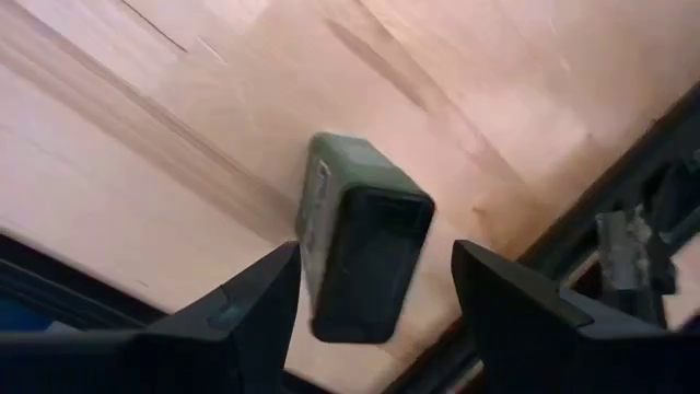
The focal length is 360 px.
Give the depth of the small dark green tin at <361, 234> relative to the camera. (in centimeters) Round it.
12
